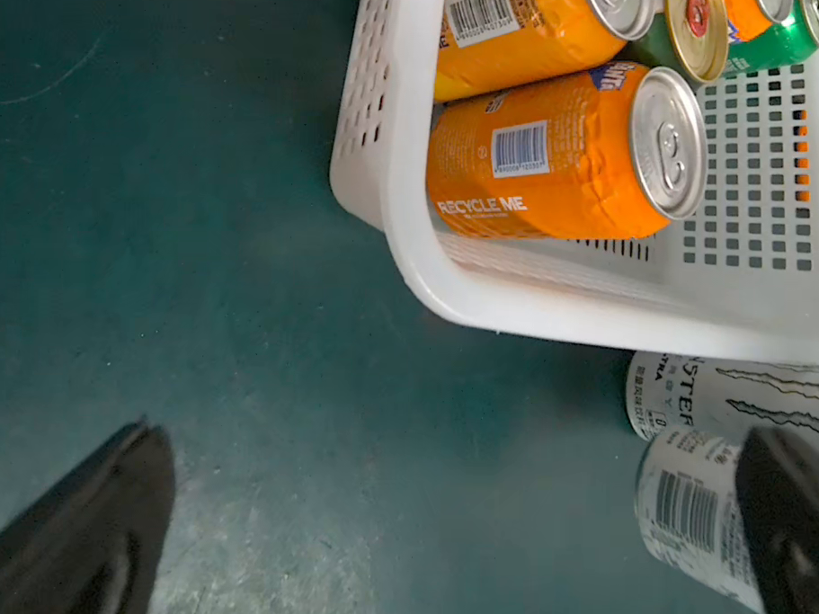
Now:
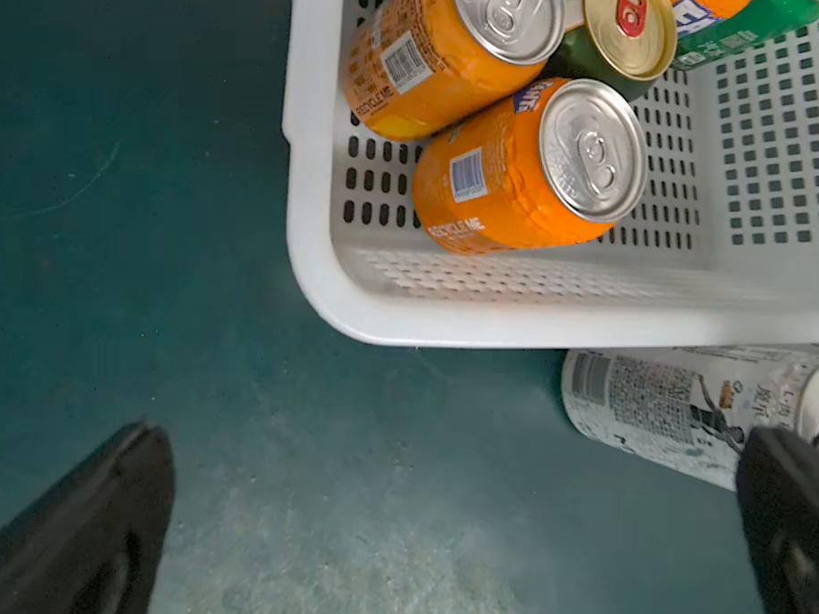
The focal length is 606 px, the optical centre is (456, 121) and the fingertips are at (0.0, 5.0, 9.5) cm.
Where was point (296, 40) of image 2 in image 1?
out of view
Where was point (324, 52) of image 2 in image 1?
out of view
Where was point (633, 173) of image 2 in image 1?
[693, 173]
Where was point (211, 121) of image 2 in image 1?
[214, 36]
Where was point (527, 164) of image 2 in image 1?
[613, 146]
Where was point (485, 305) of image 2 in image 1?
[546, 293]
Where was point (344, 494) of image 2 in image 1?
[314, 492]
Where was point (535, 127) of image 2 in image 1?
[626, 107]
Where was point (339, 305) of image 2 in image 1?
[430, 271]
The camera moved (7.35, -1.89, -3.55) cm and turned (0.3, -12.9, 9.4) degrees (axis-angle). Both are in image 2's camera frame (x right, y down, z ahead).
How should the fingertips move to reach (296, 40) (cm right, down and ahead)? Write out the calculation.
Same point in image 1: out of view, so can't triangulate
Depth ~ 20.8 cm
Right of the camera ~ -5.5 cm
Down from the camera ~ -2.6 cm
Offset = (right, down, depth) - fingertips = (-5.5, -2.6, 20.8) - (0.0, 5.0, 9.5) = (-5.5, -7.6, 11.3) cm
Between the fingers? no
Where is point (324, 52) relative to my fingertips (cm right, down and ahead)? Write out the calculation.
Same point in image 1: out of view, so can't triangulate
Depth ~ 21.2 cm
Right of the camera = (x - centre x) * depth / focal length = (324 - 456) * 21.2 / 606 = -4.6 cm
Down from the camera = (y - centre y) * depth / focal length = (52 - 121) * 21.2 / 606 = -2.4 cm
Offset = (right, down, depth) - fingertips = (-4.6, -2.4, 21.2) - (0.0, 5.0, 9.5) = (-4.6, -7.4, 11.7) cm
Between the fingers? no
